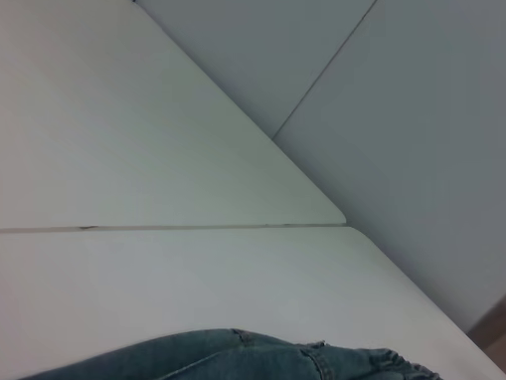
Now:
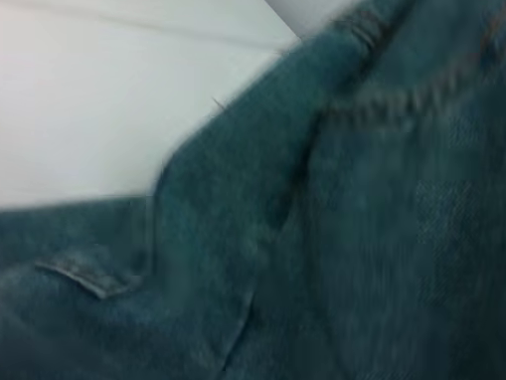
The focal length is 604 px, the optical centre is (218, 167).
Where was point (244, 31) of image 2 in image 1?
[300, 215]
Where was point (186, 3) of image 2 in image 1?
[255, 198]
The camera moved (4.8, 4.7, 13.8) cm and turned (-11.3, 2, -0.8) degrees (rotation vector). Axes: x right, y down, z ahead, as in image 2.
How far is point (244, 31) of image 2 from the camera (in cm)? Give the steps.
Match in image 1: (300, 215)
Lens distortion: small
Without the rotation = (300, 215) rotated by (11.3, -2, 0.8) degrees = (279, 96)
Shift in y = 96 - 31 = 65 px
Pixels from centre = 96 - 167 = -71 px
Depth = (focal length · move down - pixels from centre · move ahead) / shift = (604 · 4.7 - (-71) · 13.8) / 65 = (2838.8 - (-979.8)) / 65 = 3818.6 / 65 = 58.7 cm
